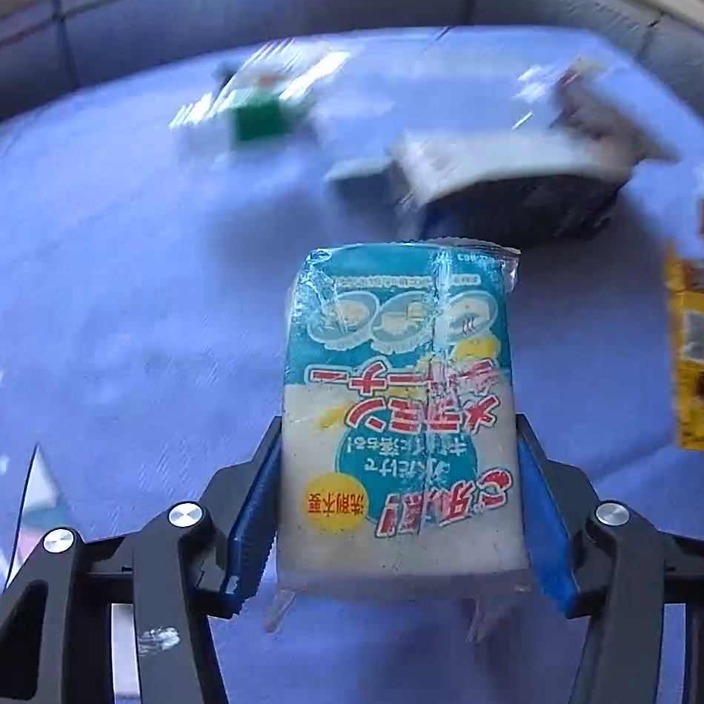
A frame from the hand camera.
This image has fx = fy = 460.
direct distance the dark carton near x=515, y=193–the bottle near x=256, y=112 - 12.9 centimetres
lens-to-white sponge pack distance - 10.8 centimetres
the white sponge pack breadth - 5.8 centimetres
